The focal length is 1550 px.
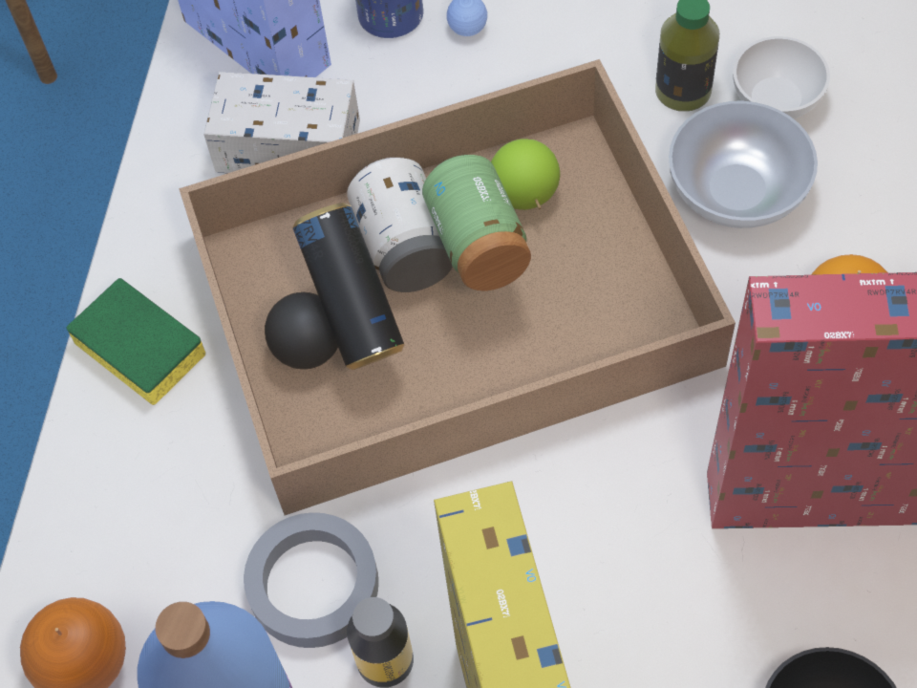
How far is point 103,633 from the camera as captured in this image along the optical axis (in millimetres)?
1183

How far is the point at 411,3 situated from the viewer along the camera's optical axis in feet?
4.940

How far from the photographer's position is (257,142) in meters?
1.419

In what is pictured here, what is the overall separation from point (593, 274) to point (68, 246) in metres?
1.173

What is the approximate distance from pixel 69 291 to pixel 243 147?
0.938m

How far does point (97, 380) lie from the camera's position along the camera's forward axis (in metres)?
1.364

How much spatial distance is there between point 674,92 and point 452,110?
0.219m

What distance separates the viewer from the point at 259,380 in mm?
1353

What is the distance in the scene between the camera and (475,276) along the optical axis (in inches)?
50.93

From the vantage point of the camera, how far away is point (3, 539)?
2.091 meters

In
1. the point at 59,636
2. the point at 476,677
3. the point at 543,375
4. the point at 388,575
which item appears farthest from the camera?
the point at 543,375

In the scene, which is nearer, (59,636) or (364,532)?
(59,636)

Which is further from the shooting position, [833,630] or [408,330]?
[408,330]

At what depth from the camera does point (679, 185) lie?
54.31 inches

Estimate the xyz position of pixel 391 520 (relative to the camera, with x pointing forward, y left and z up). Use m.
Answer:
(1.285, 0.056, -0.146)

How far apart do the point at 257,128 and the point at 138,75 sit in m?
1.136

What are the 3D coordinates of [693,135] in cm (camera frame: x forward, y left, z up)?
(142.9, -21.6, 19.3)
